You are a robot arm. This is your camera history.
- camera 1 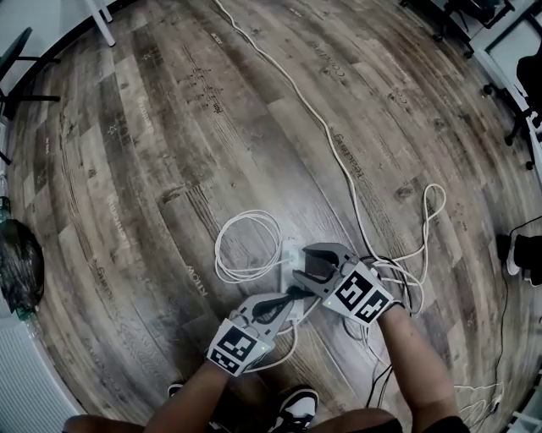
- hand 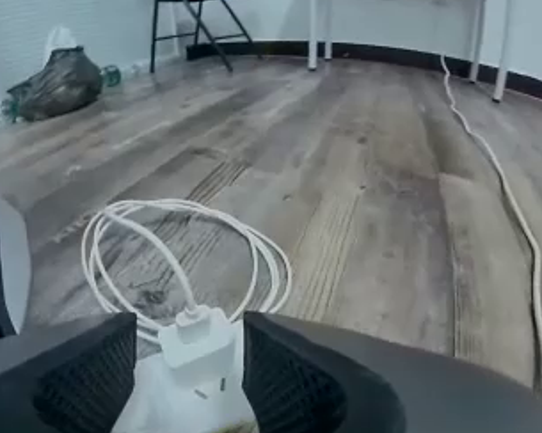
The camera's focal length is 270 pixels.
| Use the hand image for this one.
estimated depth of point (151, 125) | 55.3 centimeters |
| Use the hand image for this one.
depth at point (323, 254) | 28.7 centimeters |
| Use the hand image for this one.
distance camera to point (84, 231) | 27.3 centimeters |
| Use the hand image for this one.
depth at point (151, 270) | 24.7 centimeters |
